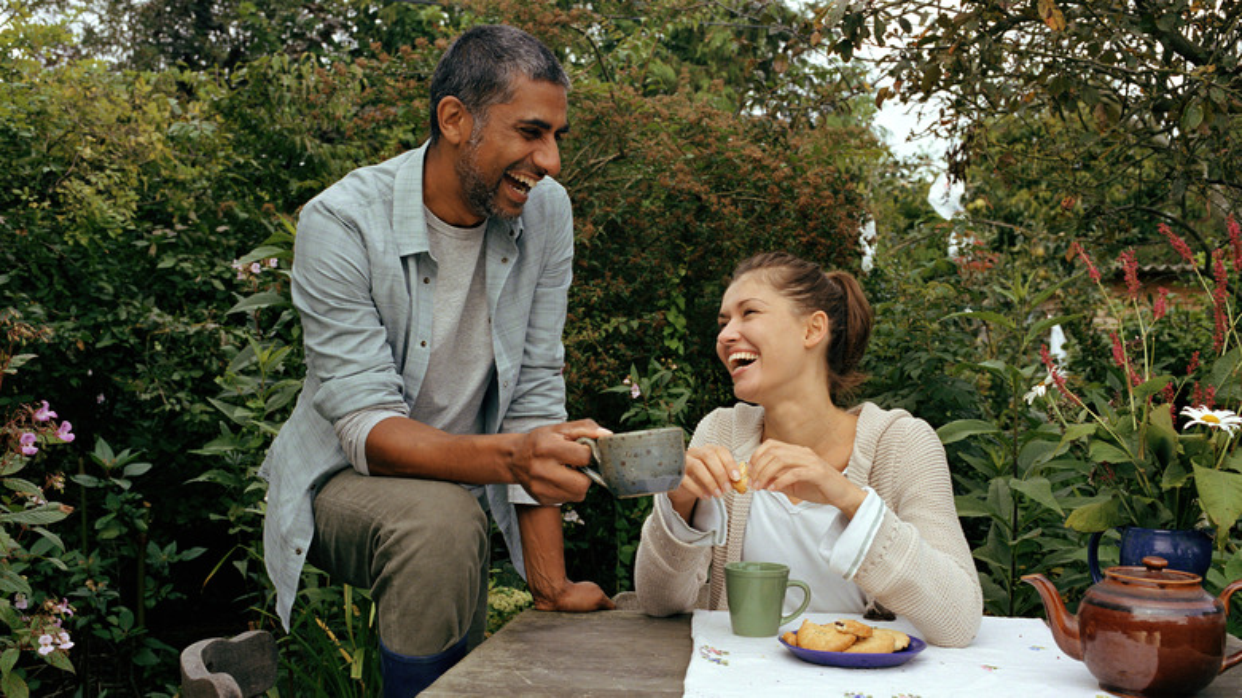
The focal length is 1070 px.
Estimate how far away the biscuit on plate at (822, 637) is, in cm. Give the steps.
Endpoints: (795, 633), (857, 640)
True span ≈ 9.5 cm
Span in the image = sqrt((857 - 795)^2 + (640 - 633)^2) = 62 px
Depth = focal length * true span / span in the image = 1070 * 9.5 / 62 = 164.0 cm
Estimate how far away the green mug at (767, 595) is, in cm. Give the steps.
Endpoints: (725, 596), (811, 596)
True span ≈ 14.5 cm
Span in the image = 811 - 725 = 86 px
Depth = focal length * true span / span in the image = 1070 * 14.5 / 86 = 180.4 cm
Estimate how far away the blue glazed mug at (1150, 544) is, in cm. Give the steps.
Endpoints: (1087, 554), (1213, 551)
True span ≈ 21.3 cm
Span in the image = sqrt((1213 - 1087)^2 + (554 - 551)^2) = 126 px
Depth = focal length * true span / span in the image = 1070 * 21.3 / 126 = 180.9 cm
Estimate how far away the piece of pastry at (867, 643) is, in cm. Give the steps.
Endpoints: (845, 650), (895, 650)
True span ≈ 7.4 cm
Span in the image = 895 - 845 = 50 px
Depth = focal length * true span / span in the image = 1070 * 7.4 / 50 = 158.4 cm
